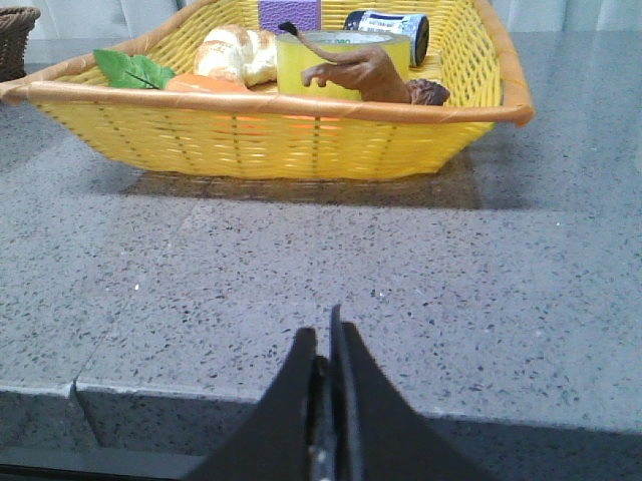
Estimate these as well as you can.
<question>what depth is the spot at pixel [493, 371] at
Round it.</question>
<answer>19 centimetres</answer>
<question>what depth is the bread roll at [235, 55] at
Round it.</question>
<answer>44 centimetres</answer>
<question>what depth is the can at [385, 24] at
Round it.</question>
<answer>48 centimetres</answer>
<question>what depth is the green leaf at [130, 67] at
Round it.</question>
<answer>37 centimetres</answer>
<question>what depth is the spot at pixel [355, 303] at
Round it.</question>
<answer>22 centimetres</answer>
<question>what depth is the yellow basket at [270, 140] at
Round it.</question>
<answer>28 centimetres</answer>
